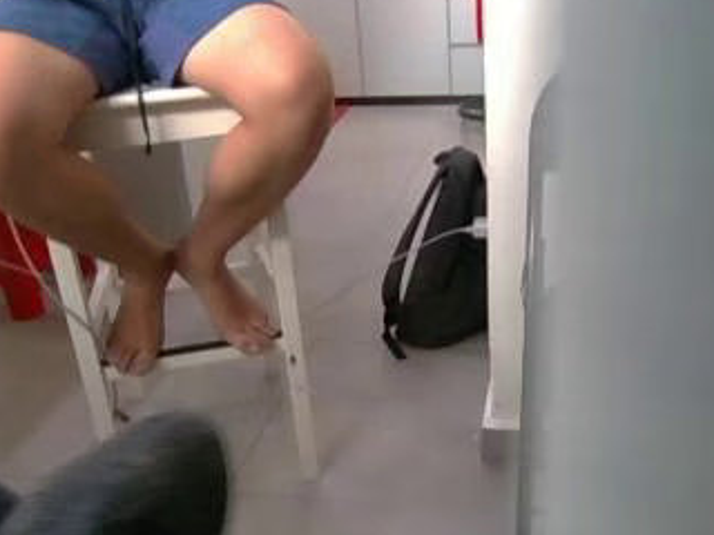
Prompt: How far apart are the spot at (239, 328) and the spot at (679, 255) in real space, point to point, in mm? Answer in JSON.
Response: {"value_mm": 1129}

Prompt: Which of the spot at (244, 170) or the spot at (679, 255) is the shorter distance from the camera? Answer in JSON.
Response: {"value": "spot at (679, 255)"}

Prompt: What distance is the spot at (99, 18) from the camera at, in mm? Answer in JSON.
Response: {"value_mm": 1117}

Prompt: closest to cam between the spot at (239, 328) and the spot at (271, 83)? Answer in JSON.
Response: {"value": "spot at (271, 83)"}

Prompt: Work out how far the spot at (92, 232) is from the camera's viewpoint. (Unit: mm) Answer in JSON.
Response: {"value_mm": 1128}

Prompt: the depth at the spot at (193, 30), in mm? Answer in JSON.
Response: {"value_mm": 1094}

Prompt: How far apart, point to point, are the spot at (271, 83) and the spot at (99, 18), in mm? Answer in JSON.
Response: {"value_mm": 241}

